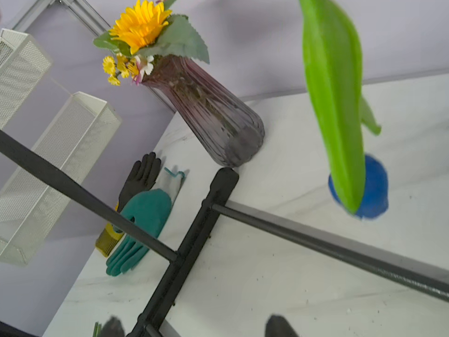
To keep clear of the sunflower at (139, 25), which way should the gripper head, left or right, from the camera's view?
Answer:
right
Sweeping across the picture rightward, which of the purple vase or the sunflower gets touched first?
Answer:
the sunflower
